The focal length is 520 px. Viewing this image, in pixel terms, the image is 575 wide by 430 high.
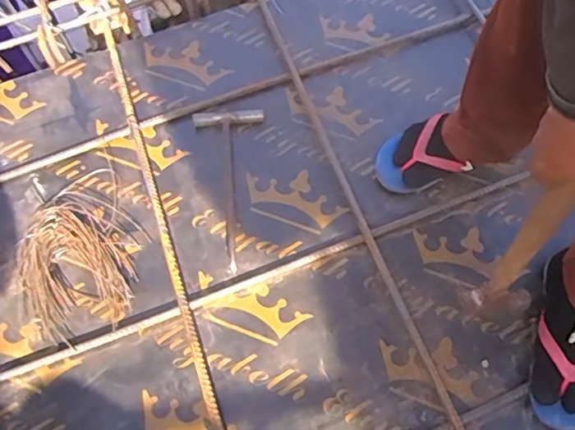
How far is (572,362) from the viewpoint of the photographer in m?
0.646

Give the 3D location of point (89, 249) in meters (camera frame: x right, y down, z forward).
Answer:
(-0.286, 0.049, 0.746)

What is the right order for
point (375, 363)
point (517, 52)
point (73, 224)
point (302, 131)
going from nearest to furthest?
point (517, 52) < point (375, 363) < point (73, 224) < point (302, 131)

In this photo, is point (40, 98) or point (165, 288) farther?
point (40, 98)

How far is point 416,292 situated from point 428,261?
5.2 centimetres

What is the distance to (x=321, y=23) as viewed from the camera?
0.944 metres

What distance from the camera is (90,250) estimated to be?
0.743 metres

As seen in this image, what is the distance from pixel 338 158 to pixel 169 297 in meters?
0.338

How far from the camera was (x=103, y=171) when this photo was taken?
2.691ft

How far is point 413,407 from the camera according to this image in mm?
673

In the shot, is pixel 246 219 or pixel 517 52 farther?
pixel 246 219

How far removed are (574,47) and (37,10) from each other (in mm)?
878

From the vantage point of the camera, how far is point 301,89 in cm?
88.6

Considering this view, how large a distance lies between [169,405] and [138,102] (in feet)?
1.604

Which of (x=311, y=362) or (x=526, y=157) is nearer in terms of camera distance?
(x=311, y=362)

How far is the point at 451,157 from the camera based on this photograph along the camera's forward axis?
2.569 ft

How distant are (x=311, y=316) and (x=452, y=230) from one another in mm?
251

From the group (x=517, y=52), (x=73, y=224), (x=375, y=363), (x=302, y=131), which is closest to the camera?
(x=517, y=52)

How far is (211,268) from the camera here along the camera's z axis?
756 millimetres

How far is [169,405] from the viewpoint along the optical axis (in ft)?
2.223

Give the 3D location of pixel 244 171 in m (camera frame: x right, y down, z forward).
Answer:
(-0.068, -0.068, 0.819)

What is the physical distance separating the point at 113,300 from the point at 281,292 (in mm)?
236

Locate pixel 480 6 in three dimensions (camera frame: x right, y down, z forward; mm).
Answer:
(350, -380, 941)
